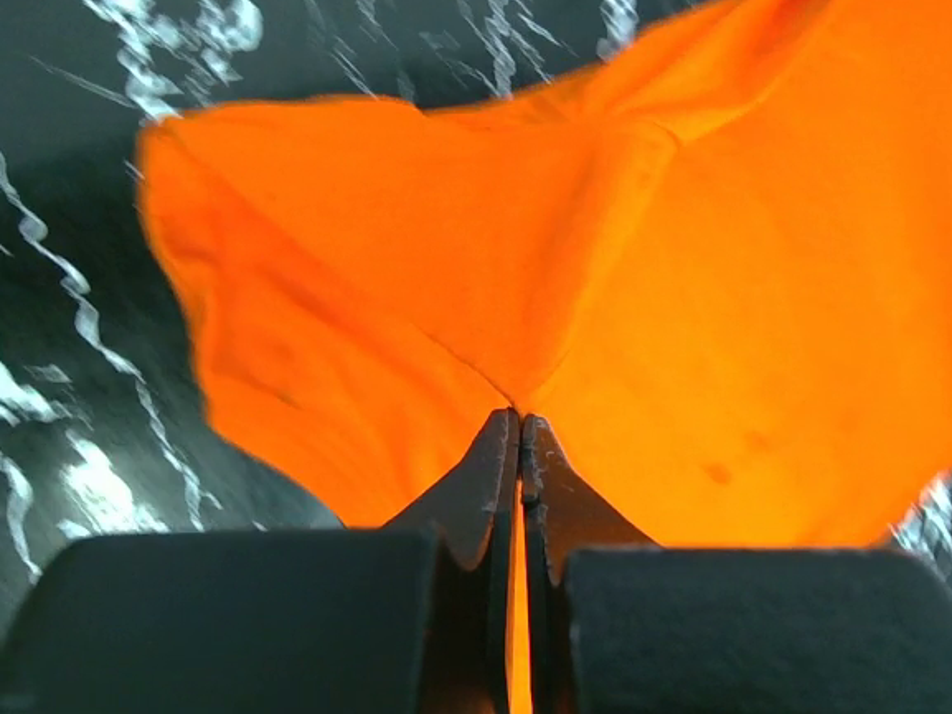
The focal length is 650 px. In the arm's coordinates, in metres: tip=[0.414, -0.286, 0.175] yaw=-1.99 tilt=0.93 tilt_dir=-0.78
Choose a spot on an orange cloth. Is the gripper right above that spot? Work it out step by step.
Orange cloth: at (749, 251)
Spot straight below the gripper: (380, 381)
Gap right in the picture ≈ 0.214 m
Gap up in the picture ≈ 0.071 m
Picture right, in the arm's axes = (cos(yaw), sin(yaw)) = (cos(-1.99), sin(-1.99)) = (-0.407, -0.913)
Picture up, in the arm's axes = (-sin(yaw), cos(yaw)) = (0.913, -0.407)
Move = gap right × picture right + gap up × picture up = 0.214 × (-0.407, -0.913) + 0.071 × (0.913, -0.407) = (-0.022, -0.224) m
New position = tip + move = (0.414, -0.286) + (-0.022, -0.224) = (0.392, -0.510) m
Distance to move = √((-0.022)² + (-0.224)²) = 0.225 m
Lined up (within 0.02 m)? 0.225 ≥ 0.02, so no
